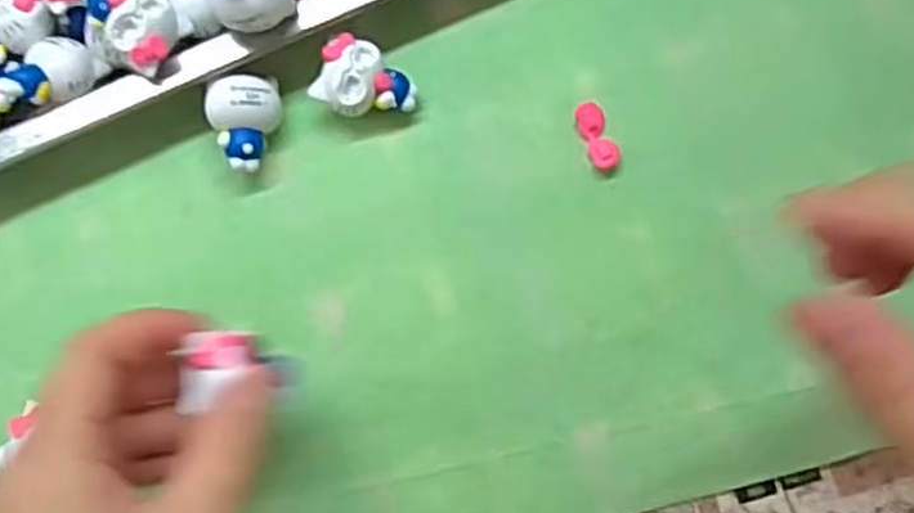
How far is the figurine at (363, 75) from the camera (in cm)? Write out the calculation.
Opposite edges: (308, 87), (417, 88)
Actual size ~ 3.8 cm
Size in the image = sqrt((417 - 308)**2 + (88 - 87)**2) = 109 px
Focal length ~ 880 px
Distance = focal length * actual size / size in the image = 880 * 3.8 / 109 = 30.7 cm
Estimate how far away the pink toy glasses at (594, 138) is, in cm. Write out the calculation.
Opposite edges: (581, 103), (613, 174)
Actual size ~ 2.7 cm
Size in the image = sqrt((613 - 581)**2 + (174 - 103)**2) = 78 px
Distance = focal length * actual size / size in the image = 880 * 2.7 / 78 = 30.5 cm
